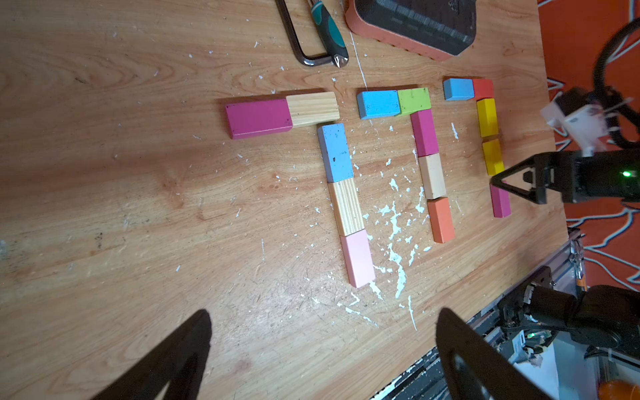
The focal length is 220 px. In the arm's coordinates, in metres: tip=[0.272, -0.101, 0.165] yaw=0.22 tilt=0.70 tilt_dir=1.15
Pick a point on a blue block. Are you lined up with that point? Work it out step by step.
Blue block: pixel (378, 104)
Going straight down, the gripper lands at: (258, 256)
Offset right in the picture ≈ 0.143 m
Offset up in the picture ≈ 0.169 m
Picture right, in the arm's axes = (cos(yaw), sin(yaw)) = (cos(0.22), sin(0.22)) = (0.976, 0.218)
Picture up, in the arm's axes = (-sin(yaw), cos(yaw)) = (-0.218, 0.976)
Move = offset right × picture right + offset up × picture up = 0.143 × (0.976, 0.218) + 0.169 × (-0.218, 0.976) = (0.103, 0.196) m
Target = tip + move = (0.272, -0.101) + (0.103, 0.196) = (0.375, 0.095) m
Distance to move = √(0.103² + 0.196²) = 0.221 m
Lined up (within 0.02 m)? 0.221 ≥ 0.02, so no
